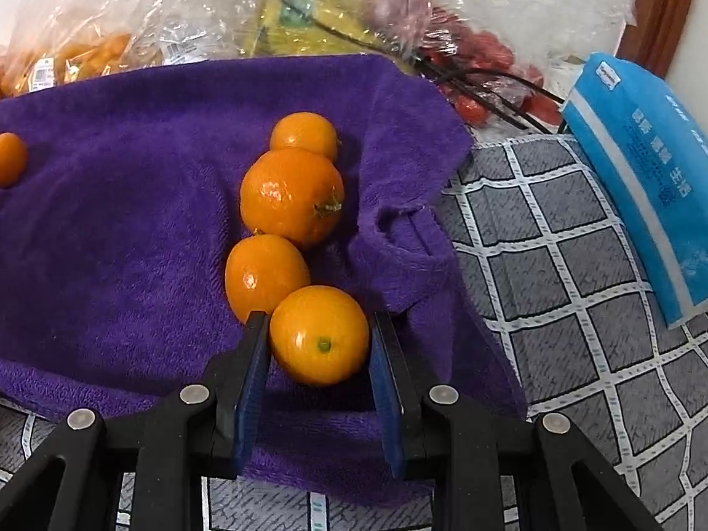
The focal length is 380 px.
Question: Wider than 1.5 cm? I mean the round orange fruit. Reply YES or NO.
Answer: YES

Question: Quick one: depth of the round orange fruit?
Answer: 10.1 cm

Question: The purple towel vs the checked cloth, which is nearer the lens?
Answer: the checked cloth

